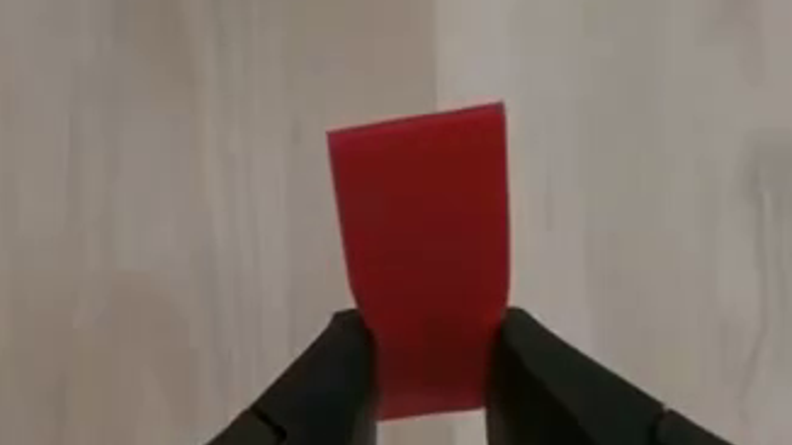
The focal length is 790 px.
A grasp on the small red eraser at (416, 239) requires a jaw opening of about 0.020 m.
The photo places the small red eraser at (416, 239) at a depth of 0.093 m.
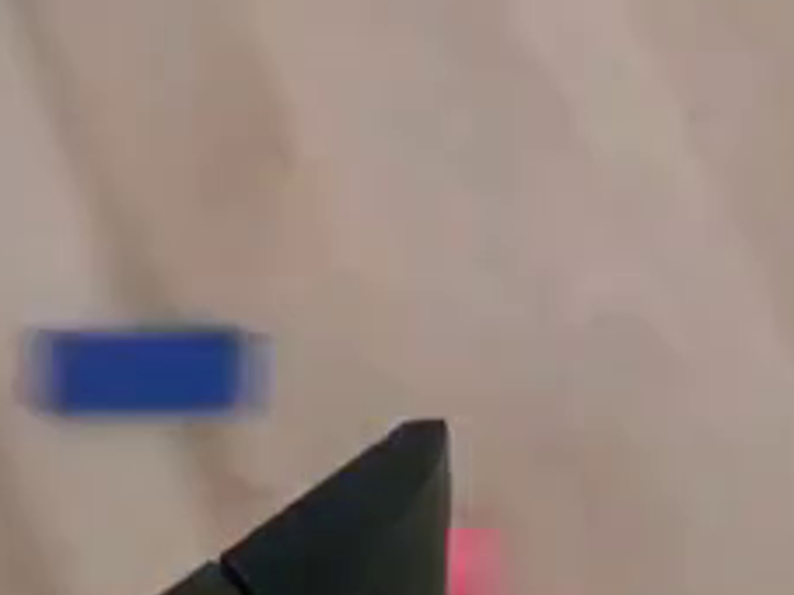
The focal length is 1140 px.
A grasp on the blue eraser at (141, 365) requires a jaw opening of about 0.021 m.
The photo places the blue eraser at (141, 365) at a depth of 0.277 m.
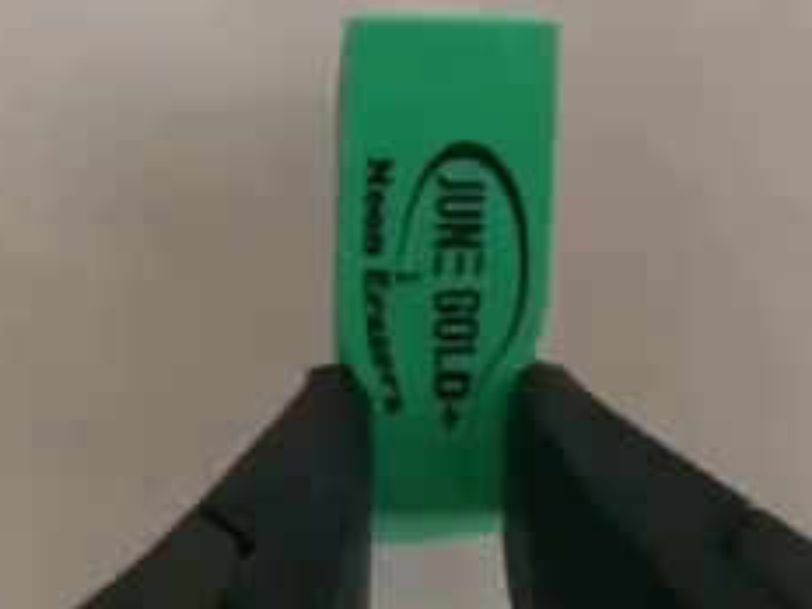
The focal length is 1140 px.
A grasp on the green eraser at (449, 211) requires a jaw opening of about 0.019 m.
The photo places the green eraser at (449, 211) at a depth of 0.097 m.
